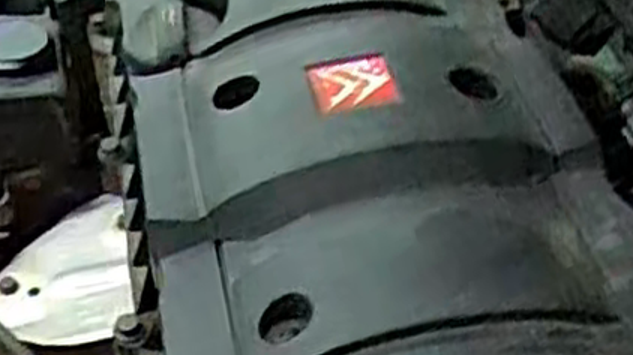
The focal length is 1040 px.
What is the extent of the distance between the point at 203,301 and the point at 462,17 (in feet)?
0.727

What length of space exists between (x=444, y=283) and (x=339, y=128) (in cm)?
9.3

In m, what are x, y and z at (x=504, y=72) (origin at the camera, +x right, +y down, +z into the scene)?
(0.088, -0.049, 0.506)

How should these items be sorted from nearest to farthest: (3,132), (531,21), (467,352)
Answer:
(467,352), (531,21), (3,132)

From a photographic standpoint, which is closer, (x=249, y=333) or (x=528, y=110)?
(x=249, y=333)

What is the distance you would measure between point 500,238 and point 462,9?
179mm

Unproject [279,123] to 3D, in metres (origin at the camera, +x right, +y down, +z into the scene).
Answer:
(-0.016, -0.024, 0.462)

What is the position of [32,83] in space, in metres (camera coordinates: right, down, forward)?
(-0.173, -0.058, 0.624)

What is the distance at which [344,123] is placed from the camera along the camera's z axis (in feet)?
1.498

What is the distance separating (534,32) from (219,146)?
0.628 feet

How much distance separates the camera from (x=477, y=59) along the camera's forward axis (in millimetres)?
513

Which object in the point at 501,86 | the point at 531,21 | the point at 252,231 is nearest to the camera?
the point at 252,231

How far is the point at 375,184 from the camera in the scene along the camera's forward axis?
0.434 m

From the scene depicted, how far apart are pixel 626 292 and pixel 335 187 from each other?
11.9 cm

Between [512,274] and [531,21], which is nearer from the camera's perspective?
[512,274]

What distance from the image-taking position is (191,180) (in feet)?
1.480

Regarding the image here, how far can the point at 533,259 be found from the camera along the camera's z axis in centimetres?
41.3

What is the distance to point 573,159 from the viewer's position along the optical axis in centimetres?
46.4

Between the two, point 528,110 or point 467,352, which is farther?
point 528,110

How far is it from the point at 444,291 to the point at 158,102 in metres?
0.181

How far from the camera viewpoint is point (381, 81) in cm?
47.0

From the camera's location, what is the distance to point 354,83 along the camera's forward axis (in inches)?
18.44

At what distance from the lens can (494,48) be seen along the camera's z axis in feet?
1.732
